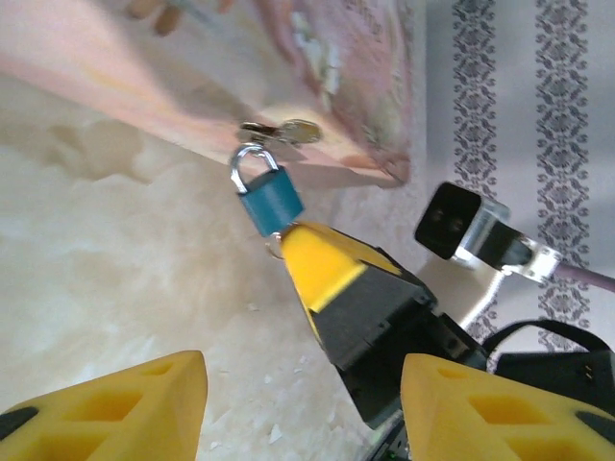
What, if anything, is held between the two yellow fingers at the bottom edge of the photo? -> Nothing is held between the two yellow fingers at the bottom edge.
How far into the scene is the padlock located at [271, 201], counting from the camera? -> 16.8 centimeters.
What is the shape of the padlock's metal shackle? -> The metal shackle is shaped like an upside-down letter U.
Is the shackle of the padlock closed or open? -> The shackle of the padlock appears to be closed.
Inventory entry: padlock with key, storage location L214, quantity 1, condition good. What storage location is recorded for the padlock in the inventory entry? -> The recorded storage location is L214.
